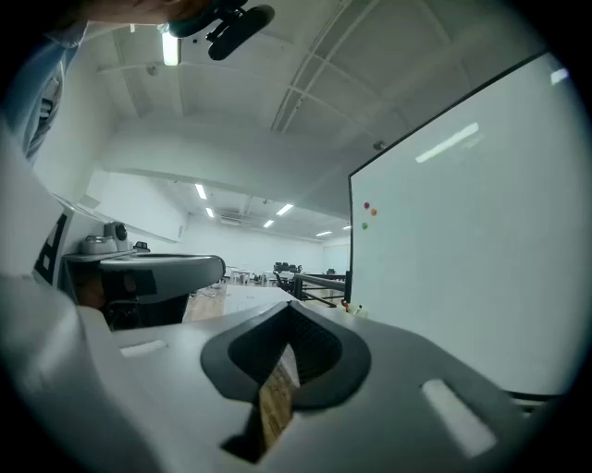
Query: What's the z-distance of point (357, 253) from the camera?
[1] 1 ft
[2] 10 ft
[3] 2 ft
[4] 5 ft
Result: [3] 2 ft
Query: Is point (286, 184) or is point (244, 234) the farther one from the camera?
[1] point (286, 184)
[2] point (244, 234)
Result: [2] point (244, 234)
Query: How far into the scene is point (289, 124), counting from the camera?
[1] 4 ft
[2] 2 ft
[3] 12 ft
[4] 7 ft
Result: [4] 7 ft
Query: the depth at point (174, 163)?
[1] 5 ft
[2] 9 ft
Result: [1] 5 ft
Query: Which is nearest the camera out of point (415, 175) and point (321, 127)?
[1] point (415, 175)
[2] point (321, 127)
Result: [1] point (415, 175)
